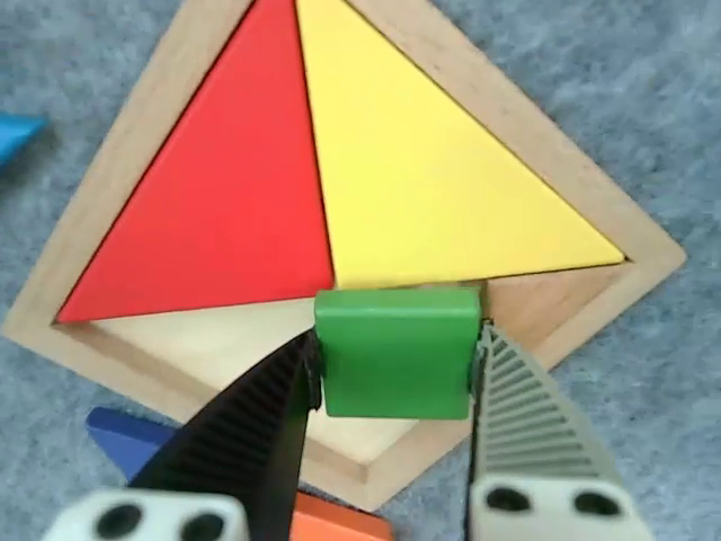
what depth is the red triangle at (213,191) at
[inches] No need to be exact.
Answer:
approx. 4 inches
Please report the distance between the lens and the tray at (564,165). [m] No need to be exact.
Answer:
approx. 0.11 meters
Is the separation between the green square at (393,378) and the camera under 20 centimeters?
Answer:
yes
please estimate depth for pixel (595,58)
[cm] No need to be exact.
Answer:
approx. 11 centimeters
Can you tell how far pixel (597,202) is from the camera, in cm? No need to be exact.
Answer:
approx. 11 centimeters
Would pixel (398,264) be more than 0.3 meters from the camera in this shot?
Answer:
no
